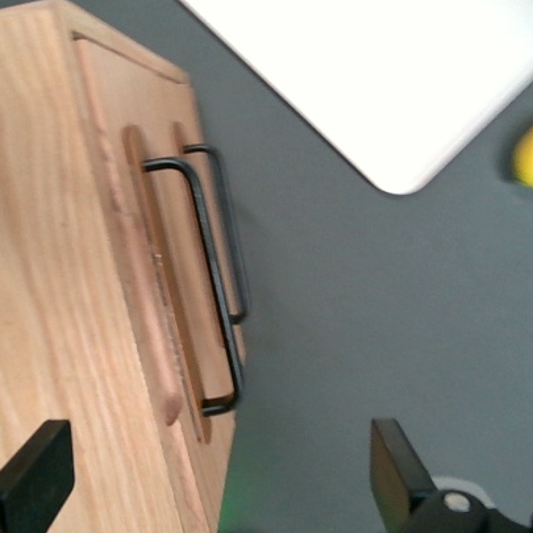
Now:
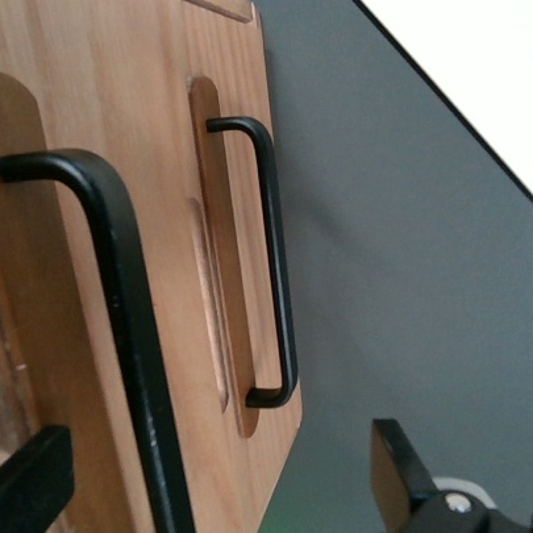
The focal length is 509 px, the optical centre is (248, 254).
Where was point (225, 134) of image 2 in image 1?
[189, 155]
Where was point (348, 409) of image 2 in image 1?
[275, 344]
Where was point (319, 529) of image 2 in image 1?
[265, 442]
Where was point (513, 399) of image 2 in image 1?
[379, 313]
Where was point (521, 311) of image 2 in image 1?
[375, 254]
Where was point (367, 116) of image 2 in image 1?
[266, 140]
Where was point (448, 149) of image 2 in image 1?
[318, 157]
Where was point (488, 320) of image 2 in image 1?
[357, 263]
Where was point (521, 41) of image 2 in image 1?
[351, 90]
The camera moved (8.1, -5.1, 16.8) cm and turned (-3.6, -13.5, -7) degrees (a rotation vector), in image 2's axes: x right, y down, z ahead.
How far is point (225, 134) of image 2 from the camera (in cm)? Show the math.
Same point in image 1: (189, 155)
Lens distortion: small
With the camera's turn undone = (189, 155) rotated by (3.6, 13.5, 7) degrees = (324, 122)
Parallax in x = 324 - 225 = 99 px
Pixels from centre = 324 - 248 = 76 px
Depth = (focal length * move right - pixels from centre * move ahead) / parallax = (509 * 8.1 - 76 * 16.8) / 99 = (4122.9 - 1276.8) / 99 = 2846.1 / 99 = 28.7 cm
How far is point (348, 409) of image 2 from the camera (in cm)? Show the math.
Same point in image 1: (275, 344)
Lens distortion: small
With the camera's turn undone = (275, 344) rotated by (3.6, 13.5, 7) degrees = (388, 324)
Parallax in y = 324 - 409 = -85 px
Pixels from centre = 324 - 254 = 70 px
Depth = (focal length * move down - pixels from centre * move ahead) / parallax = (509 * (-5.1) - 70 * 16.8) / (-85) = (-2595.9 - 1176) / (-85) = -3771.9 / (-85) = 44.4 cm
